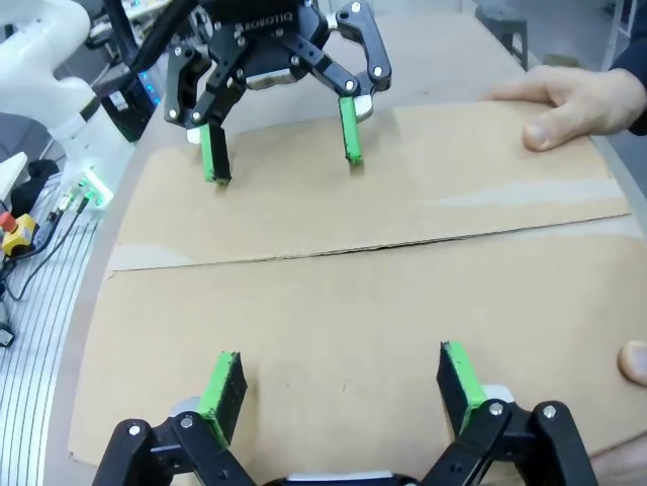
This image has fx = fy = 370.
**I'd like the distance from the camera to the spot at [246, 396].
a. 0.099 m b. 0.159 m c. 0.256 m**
b

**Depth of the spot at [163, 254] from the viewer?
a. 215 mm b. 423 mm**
a

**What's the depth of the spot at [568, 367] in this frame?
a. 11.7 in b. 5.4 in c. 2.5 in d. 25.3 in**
b

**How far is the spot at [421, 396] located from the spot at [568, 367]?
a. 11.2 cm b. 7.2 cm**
b

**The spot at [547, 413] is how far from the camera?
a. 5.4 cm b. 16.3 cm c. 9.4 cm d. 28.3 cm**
c

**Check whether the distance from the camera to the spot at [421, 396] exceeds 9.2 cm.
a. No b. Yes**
b

